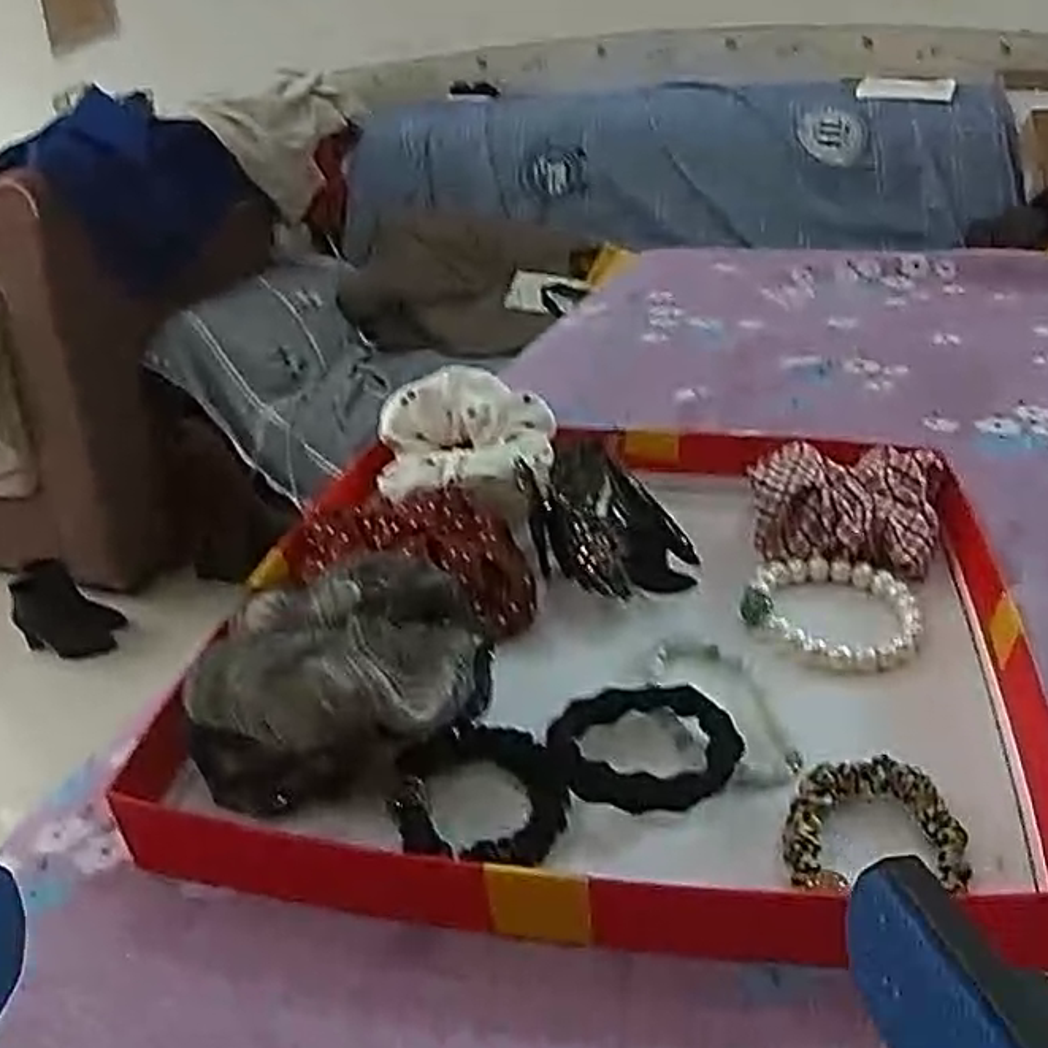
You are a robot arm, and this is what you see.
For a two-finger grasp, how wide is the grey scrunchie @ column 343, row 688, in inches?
approximately 3.5 inches
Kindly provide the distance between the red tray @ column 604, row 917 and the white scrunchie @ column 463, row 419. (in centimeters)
approximately 25.9 centimeters
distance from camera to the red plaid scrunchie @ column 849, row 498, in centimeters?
approximately 36.2 centimeters
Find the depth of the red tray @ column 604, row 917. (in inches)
approximately 8.7 inches
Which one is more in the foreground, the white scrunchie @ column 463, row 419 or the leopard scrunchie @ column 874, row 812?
the leopard scrunchie
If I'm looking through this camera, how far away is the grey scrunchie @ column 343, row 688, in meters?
approximately 0.245 meters
